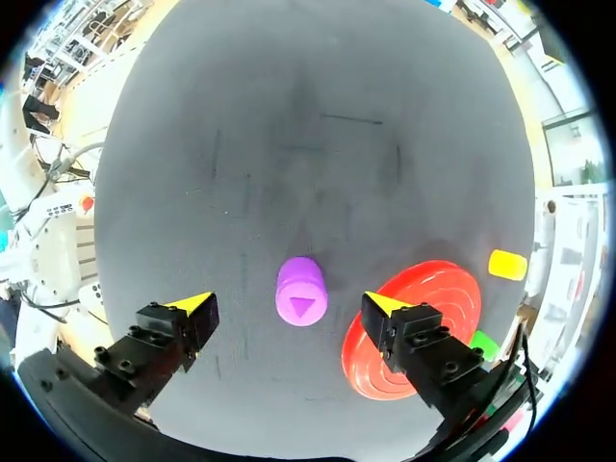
estimated depth of the purple cylinder at 301,291 ... 10.6 cm.
estimated depth of the surface at 348,205 ... 15.7 cm.
the surface at 328,161 camera distance ... 15.5 cm.
the surface at 251,233 camera distance ... 16.0 cm.
depth reading for the surface at 337,52 ... 14.6 cm.
